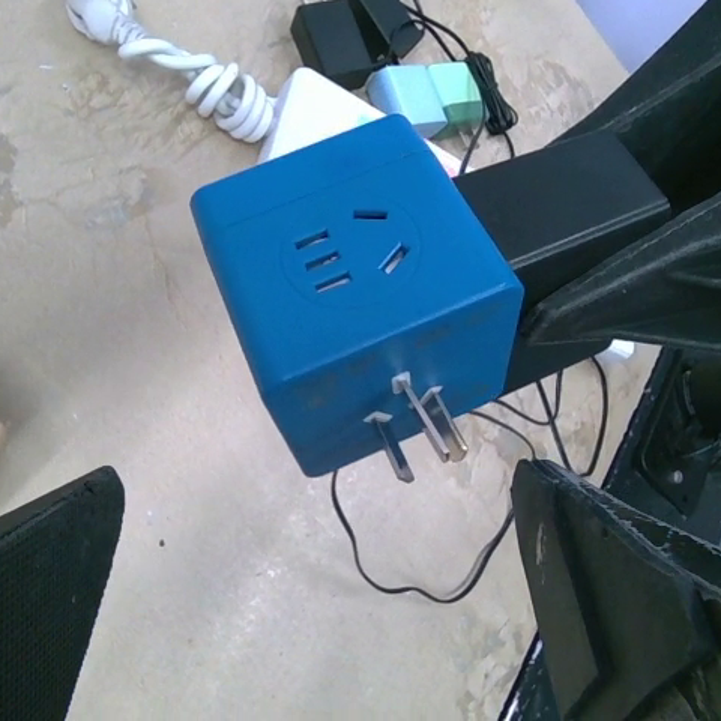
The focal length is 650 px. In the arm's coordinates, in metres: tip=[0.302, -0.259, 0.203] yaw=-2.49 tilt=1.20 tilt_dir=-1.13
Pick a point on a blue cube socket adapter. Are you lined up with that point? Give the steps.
Blue cube socket adapter: at (371, 289)
Spot straight below the gripper: (310, 476)
Gap right in the picture ≈ -0.004 m
Gap up in the picture ≈ 0.032 m
Picture right, in the arm's axes = (cos(yaw), sin(yaw)) = (cos(-2.49), sin(-2.49)) = (-0.795, -0.606)
Picture up, in the arm's axes = (-sin(yaw), cos(yaw)) = (0.606, -0.795)
Move = gap right * picture right + gap up * picture up = -0.004 * (-0.795, -0.606) + 0.032 * (0.606, -0.795) = (0.023, -0.023) m
Target = tip + move = (0.302, -0.259) + (0.023, -0.023) = (0.325, -0.282) m
Distance to move = sqrt(0.023^2 + (-0.023)^2) = 0.033 m
Lined up (within 0.02 m)? 0.033 >= 0.02, so no
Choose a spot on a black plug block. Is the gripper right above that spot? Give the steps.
Black plug block: at (389, 30)
Spot straight below the gripper: (310, 476)
Gap right in the picture ≈ 0.116 m
Gap up in the picture ≈ 0.318 m
Picture right, in the arm's axes = (cos(yaw), sin(yaw)) = (cos(-2.49), sin(-2.49)) = (-0.795, -0.606)
Picture up, in the arm's axes = (-sin(yaw), cos(yaw)) = (0.606, -0.795)
Move = gap right * picture right + gap up * picture up = 0.116 * (-0.795, -0.606) + 0.318 * (0.606, -0.795) = (0.100, -0.323) m
Target = tip + move = (0.302, -0.259) + (0.100, -0.323) = (0.402, -0.582) m
Distance to move = sqrt(0.100^2 + (-0.323)^2) = 0.338 m
Lined up (within 0.02 m)? 0.338 >= 0.02, so no
